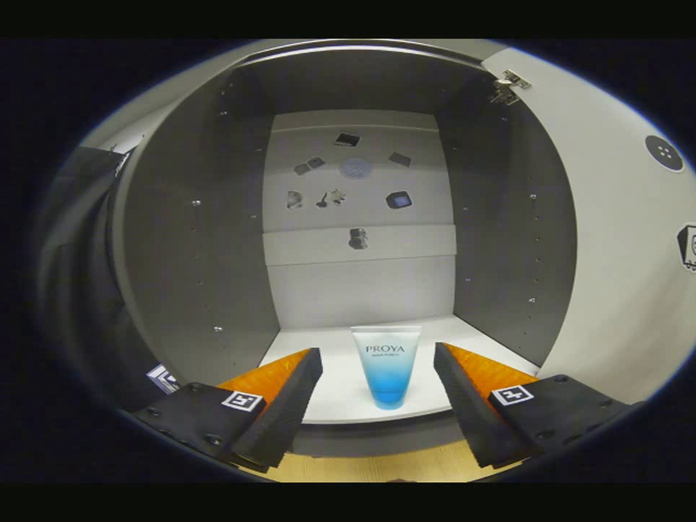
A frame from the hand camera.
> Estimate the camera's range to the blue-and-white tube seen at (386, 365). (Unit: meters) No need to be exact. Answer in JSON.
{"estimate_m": 0.18}
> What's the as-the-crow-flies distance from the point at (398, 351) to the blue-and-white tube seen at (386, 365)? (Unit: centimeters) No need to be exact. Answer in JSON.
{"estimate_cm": 2}
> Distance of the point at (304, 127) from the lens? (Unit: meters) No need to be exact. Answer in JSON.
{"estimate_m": 0.44}
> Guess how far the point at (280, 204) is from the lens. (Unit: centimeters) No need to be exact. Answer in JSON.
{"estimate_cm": 45}
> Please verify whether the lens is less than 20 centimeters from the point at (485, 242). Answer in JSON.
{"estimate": false}
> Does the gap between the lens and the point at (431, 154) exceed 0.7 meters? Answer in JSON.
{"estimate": false}
